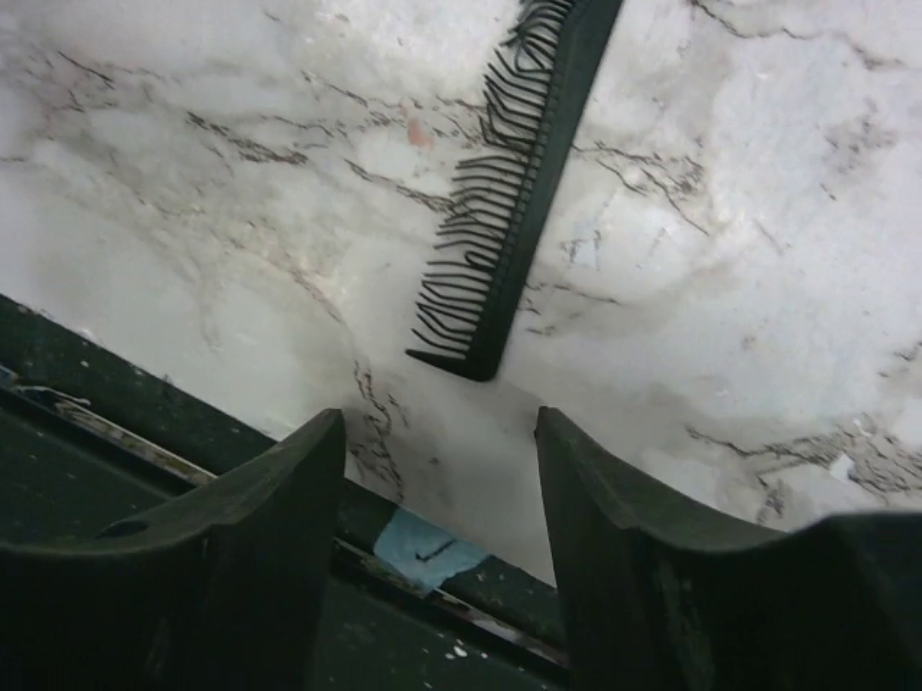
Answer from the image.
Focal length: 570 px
Suppose you drive the end effector forward by 8 cm. Would you still come up short of the black comb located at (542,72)? Reply YES or NO.
=> NO
In which direction and by how much should the end effector translate sideways to align with the black comb? Answer in cm. Tell me briefly.
=> About 2.5 cm to the right, I think.
